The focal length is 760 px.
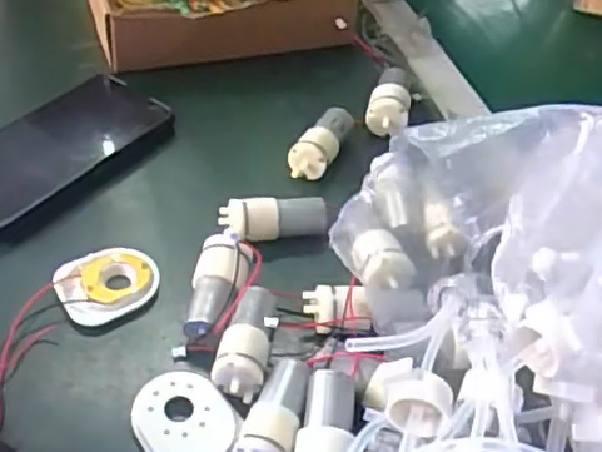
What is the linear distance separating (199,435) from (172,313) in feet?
0.255

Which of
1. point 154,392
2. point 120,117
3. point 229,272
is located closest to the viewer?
point 154,392

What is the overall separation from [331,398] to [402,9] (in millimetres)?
436

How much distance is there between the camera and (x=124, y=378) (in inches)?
16.40

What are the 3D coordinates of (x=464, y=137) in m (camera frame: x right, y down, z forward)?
(0.064, -0.035, 0.306)

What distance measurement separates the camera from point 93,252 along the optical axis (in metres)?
0.458

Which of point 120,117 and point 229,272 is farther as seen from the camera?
point 120,117

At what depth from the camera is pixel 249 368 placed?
1.278 feet

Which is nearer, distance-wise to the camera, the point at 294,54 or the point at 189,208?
the point at 189,208

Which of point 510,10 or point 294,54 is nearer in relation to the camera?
point 294,54

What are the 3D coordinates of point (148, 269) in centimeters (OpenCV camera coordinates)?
(-9.0, 2.6, 44.8)

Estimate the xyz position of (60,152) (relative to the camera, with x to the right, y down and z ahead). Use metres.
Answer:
(-0.161, -0.049, 0.503)

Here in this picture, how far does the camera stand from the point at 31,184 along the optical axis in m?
0.474

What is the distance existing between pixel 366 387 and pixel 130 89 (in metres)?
0.301

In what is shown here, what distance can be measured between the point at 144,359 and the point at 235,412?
63mm

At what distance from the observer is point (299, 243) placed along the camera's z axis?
476mm

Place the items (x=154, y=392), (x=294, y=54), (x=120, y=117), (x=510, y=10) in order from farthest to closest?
1. (x=510, y=10)
2. (x=294, y=54)
3. (x=120, y=117)
4. (x=154, y=392)

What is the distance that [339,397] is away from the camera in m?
0.396

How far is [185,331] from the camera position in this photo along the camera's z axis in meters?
0.418

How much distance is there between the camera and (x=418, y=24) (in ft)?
2.284

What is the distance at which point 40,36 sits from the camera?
0.622 m

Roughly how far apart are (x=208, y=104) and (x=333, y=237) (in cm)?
23.5

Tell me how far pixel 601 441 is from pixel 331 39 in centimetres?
38.7
